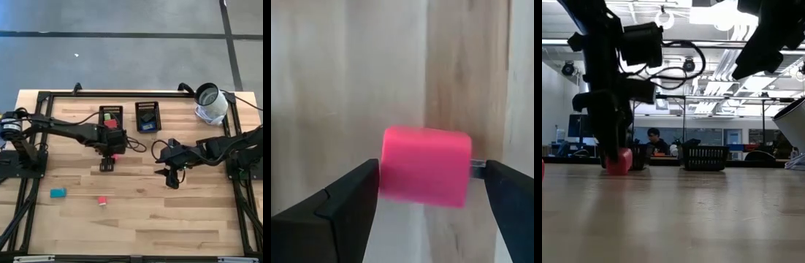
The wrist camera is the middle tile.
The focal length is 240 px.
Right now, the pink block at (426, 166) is 11 millimetres from the gripper tips.
